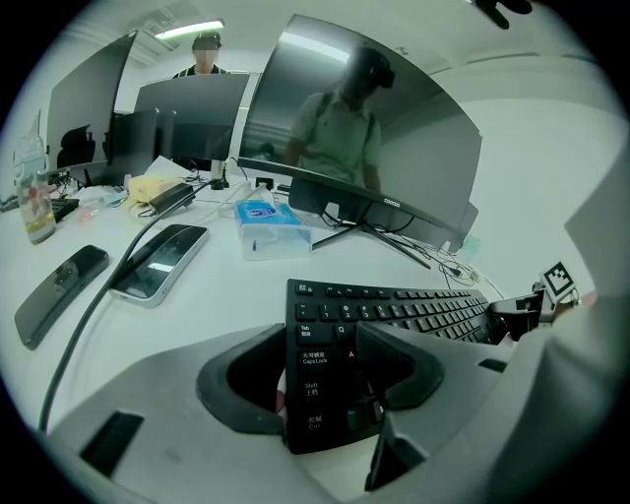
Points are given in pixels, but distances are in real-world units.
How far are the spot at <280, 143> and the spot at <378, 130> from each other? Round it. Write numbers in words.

Eighteen centimetres.

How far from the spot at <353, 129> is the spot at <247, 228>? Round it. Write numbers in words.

Twenty-four centimetres.

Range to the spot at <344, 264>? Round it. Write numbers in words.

Twenty-four centimetres.

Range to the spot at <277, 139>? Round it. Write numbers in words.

Twenty centimetres.

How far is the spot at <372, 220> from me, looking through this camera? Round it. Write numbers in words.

Forty-four centimetres.

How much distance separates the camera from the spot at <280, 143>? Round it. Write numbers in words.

Twenty-one centimetres.

